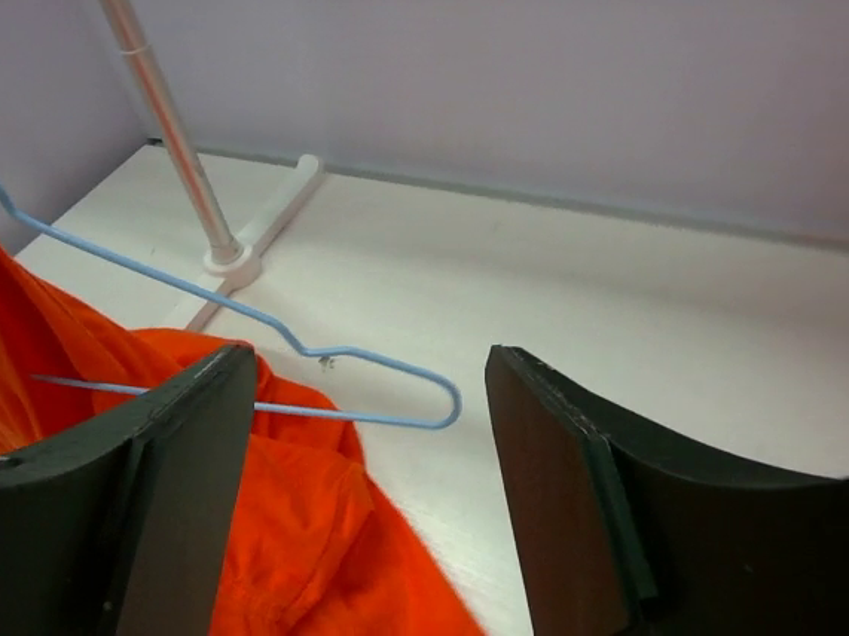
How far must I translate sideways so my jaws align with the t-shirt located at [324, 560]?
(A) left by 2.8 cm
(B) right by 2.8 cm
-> A
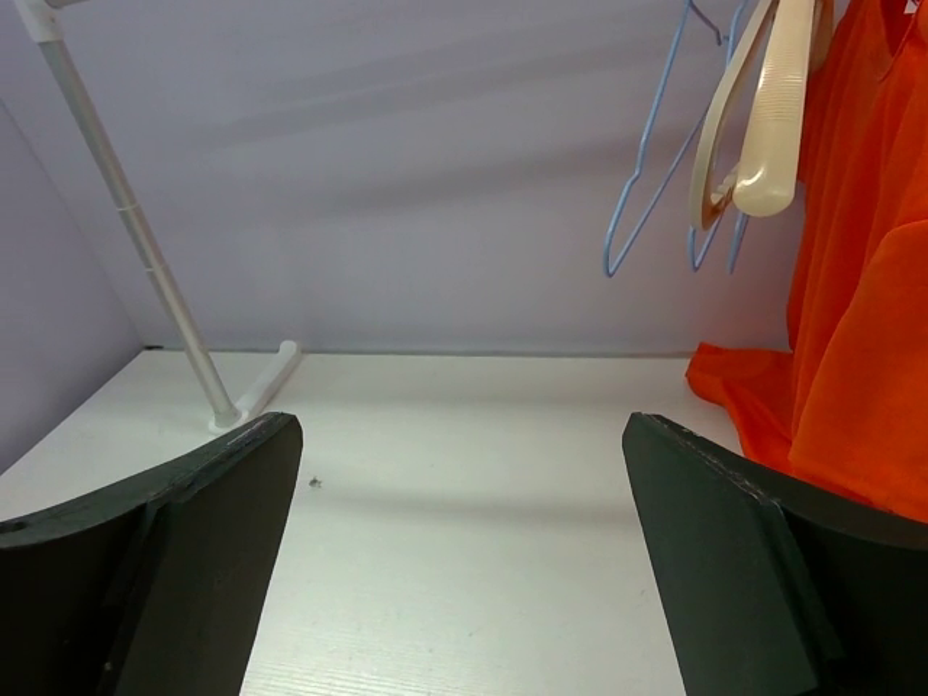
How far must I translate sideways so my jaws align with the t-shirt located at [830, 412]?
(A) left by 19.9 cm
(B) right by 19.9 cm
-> B
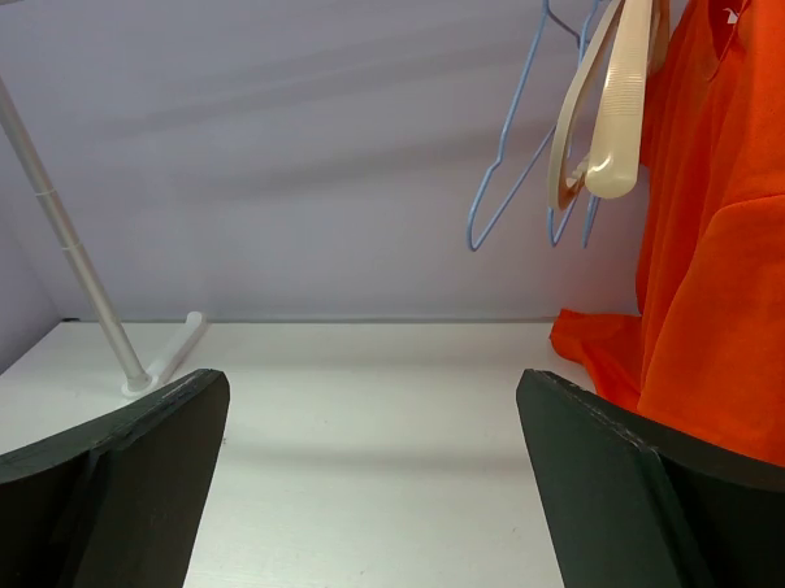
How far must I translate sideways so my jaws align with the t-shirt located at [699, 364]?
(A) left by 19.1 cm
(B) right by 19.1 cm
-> B
